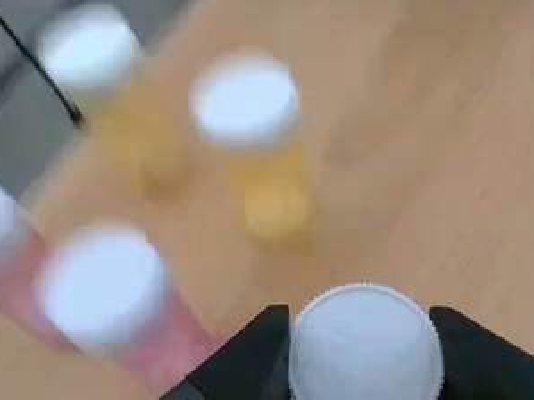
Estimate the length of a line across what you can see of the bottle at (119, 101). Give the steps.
Real span ≈ 2.4 cm
Opposite edges: (85, 126), (149, 80)
Apparent span = √((149 − 85)² + (126 − 80)²) = 79 px
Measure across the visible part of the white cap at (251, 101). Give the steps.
Real span ≈ 2.7 cm
Opposite edges: (191, 101), (297, 101)
Apparent span = 297 − 191 = 106 px
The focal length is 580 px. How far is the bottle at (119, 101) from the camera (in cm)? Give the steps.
Depth = focal length × real span / apparent span = 580 × 2.4 / 79 = 17.6 cm
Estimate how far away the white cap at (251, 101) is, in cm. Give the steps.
Depth = focal length × real span / apparent span = 580 × 2.7 / 106 = 14.8 cm
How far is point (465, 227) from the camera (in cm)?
19.2
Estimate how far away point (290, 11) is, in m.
0.251
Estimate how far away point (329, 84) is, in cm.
22.9
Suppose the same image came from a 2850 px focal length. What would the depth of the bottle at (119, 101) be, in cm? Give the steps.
Depth = focal length × real span / apparent span = 2850 × 2.4 / 79 = 86.6 cm
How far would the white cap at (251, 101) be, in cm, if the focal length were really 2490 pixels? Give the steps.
Depth = focal length × real span / apparent span = 2490 × 2.7 / 106 = 63.4 cm
